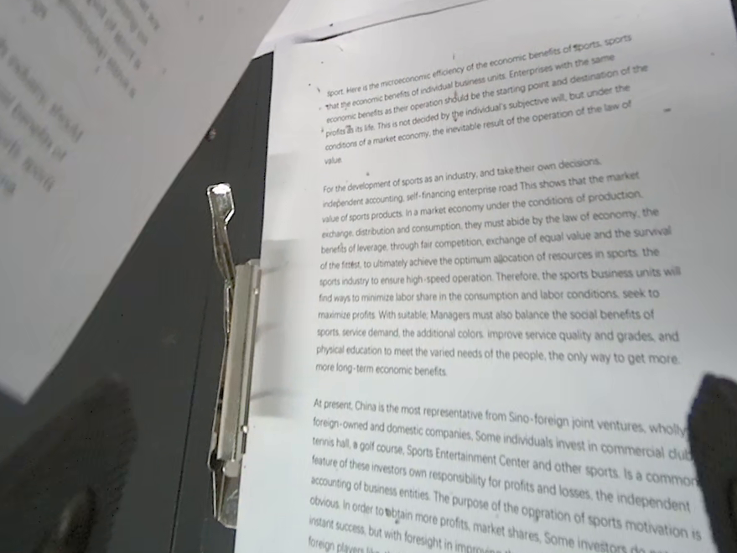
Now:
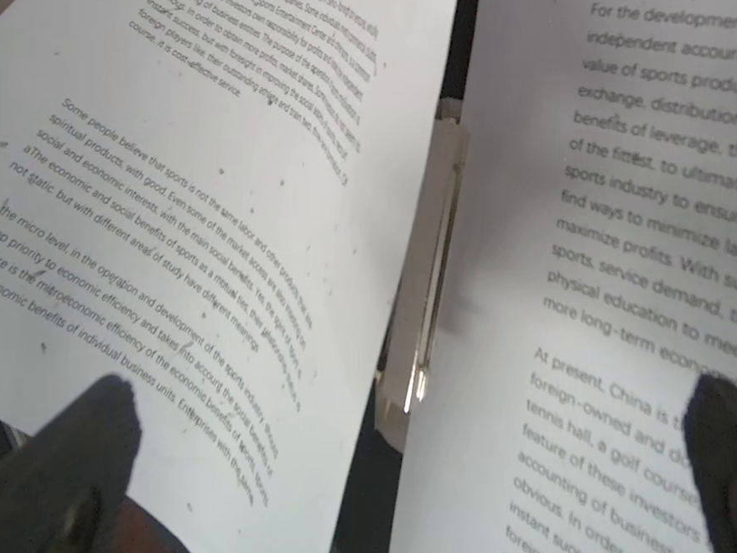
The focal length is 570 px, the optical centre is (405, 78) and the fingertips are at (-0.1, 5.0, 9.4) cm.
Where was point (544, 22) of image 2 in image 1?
[300, 201]
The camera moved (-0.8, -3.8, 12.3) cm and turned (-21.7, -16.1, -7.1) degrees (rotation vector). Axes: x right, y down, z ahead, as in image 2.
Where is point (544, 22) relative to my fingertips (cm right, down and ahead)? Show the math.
Match in image 1: (300, 201)
Lens distortion: small
With the camera's turn undone = (300, 201) rotated by (21.7, 16.1, 7.1) degrees = (463, -22)
Disparity in x = 463 - 544 = -81 px
Pixels from centre = 463 - 405 = 58 px
Depth = (focal length × move right - pixels from centre × move ahead) / disparity = (570 × (-0.8) - 58 × 12.3) / (-81) = (-456 - 713.4) / (-81) = -1169.4 / (-81) = 14.4 cm
Right of the camera = (x - centre x) × depth / focal length = (544 - 405) × 14.4 / 570 = 3.5 cm
Down from the camera = (y - centre y) × depth / focal length = (22 - 78) × 14.4 / 570 = -1.4 cm
Offset = (right, down, depth) - fingertips = (3.5, -1.4, 14.4) - (-0.1, 5.0, 9.4) = (3.6, -6.4, 5.0) cm
Between the fingers? no
